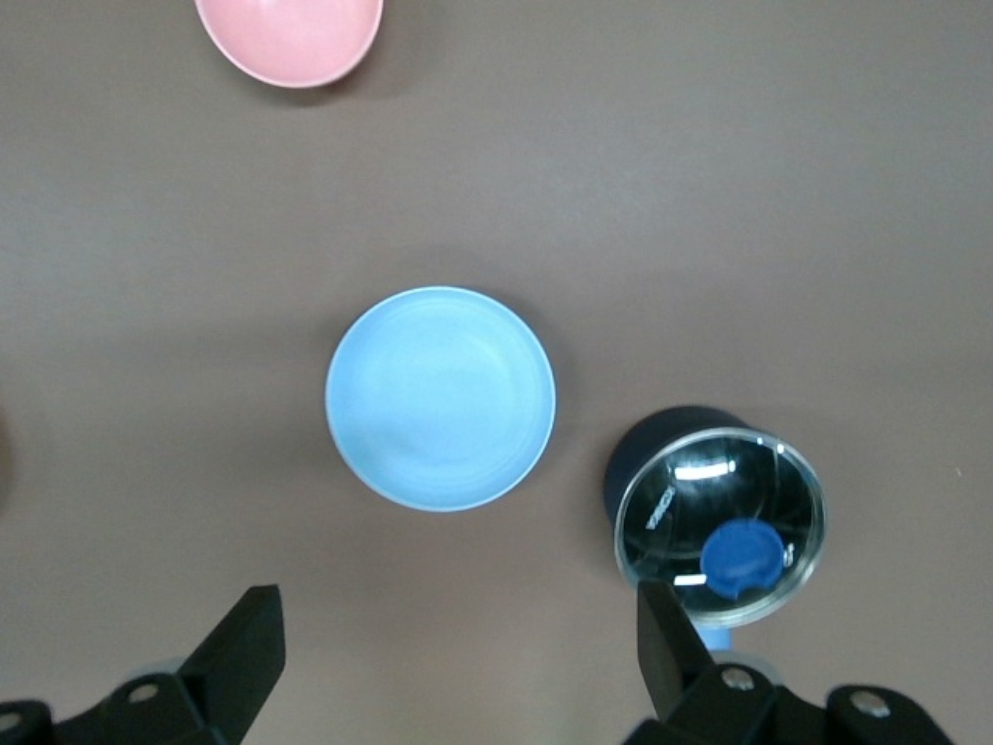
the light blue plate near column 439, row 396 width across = 20.0 centimetres.
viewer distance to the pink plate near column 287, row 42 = 48.4 centimetres.
